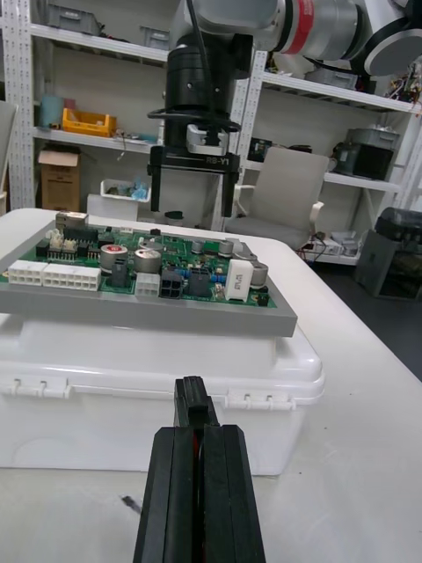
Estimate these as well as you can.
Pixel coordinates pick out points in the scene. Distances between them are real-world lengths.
the point at (338, 200) to the point at (251, 316) straight line - 3.56 metres
the point at (340, 269) z distance from camera - 3.35 metres
distance between the point at (340, 269) and the point at (372, 222) - 0.53 metres
nearer item, the point at (251, 316) vs the point at (183, 262) - The point at (251, 316)
larger camera distance the point at (90, 316) or the point at (372, 222) - The point at (372, 222)
depth reading for the point at (338, 200) - 3.43 metres
the point at (333, 152) camera range - 3.22 metres
d(the point at (183, 262), the point at (90, 316)) - 0.10 metres
